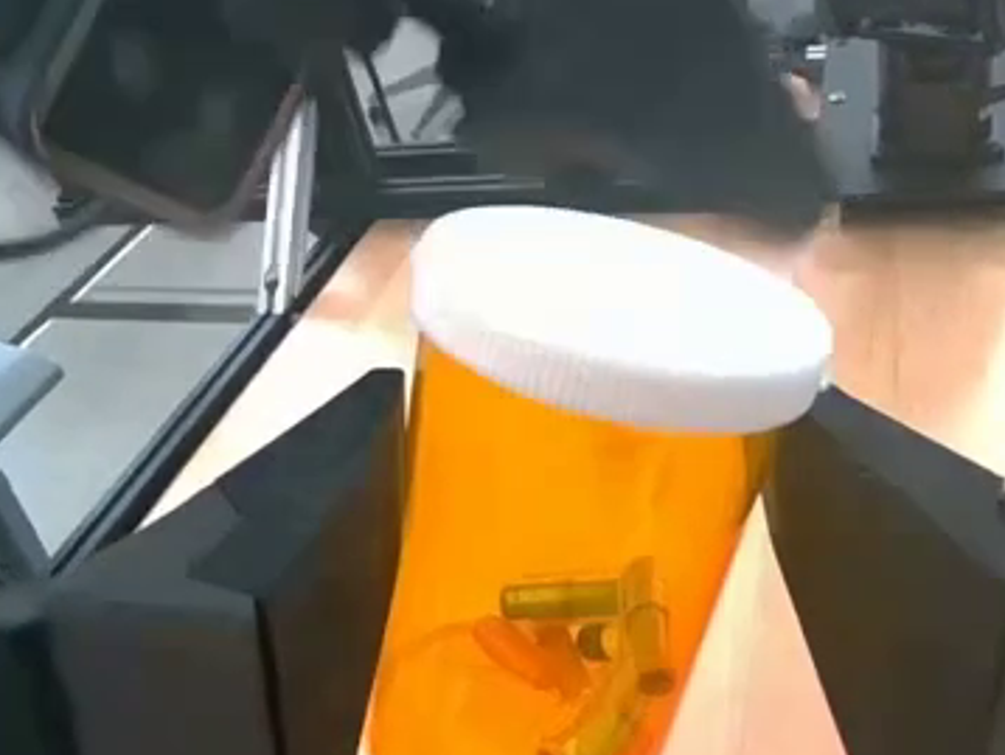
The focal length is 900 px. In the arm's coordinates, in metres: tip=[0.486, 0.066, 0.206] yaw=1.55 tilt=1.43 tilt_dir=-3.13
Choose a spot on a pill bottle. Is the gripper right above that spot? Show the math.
Pill bottle: at (590, 506)
Spot straight below the gripper: (588, 424)
Error right in the picture ≈ -0.001 m
Error up in the picture ≈ -0.022 m
Picture right, in the arm's axes = (cos(yaw), sin(yaw)) = (cos(1.55), sin(1.55)) = (0.021, 1.000)
Picture up, in the arm's axes = (-sin(yaw), cos(yaw)) = (-1.000, 0.021)
Move = error right × picture right + error up × picture up = -0.001 × (0.021, 1.000) + (-0.022) × (-1.000, 0.021) = (0.022, -0.001) m
New position = tip + move = (0.486, 0.066) + (0.022, -0.001) = (0.508, 0.065) m
Length of the move = √(0.022² + (-0.001)²) = 0.022 m
Lined up (within 0.02 m)? 0.022 ≥ 0.02, so no
